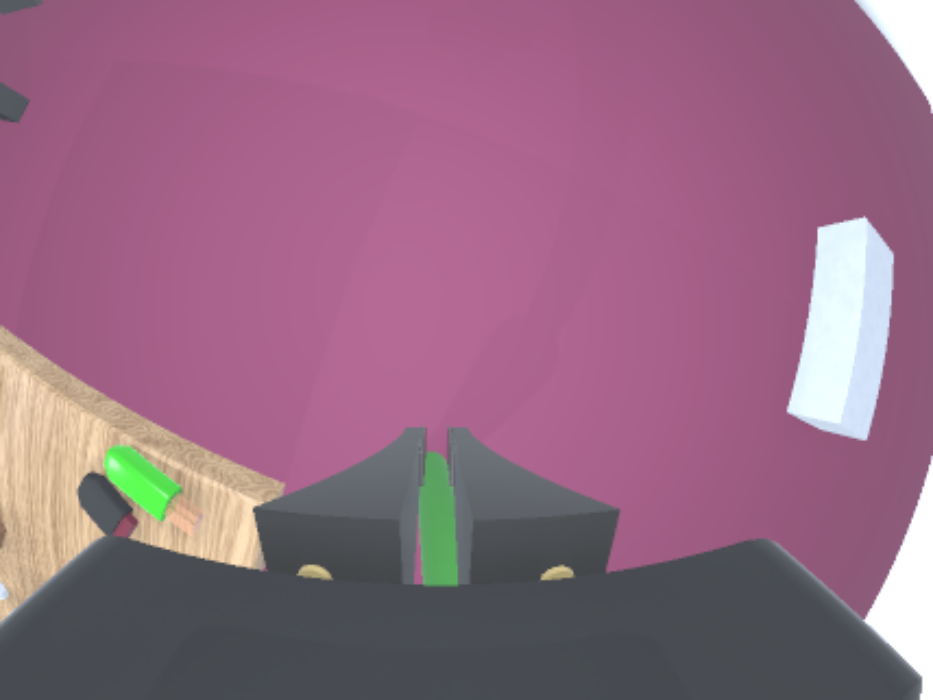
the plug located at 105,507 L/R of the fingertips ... Left
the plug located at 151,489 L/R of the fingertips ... Left
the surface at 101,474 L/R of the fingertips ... Left
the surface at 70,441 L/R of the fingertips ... Left
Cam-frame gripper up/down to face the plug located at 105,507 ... Down
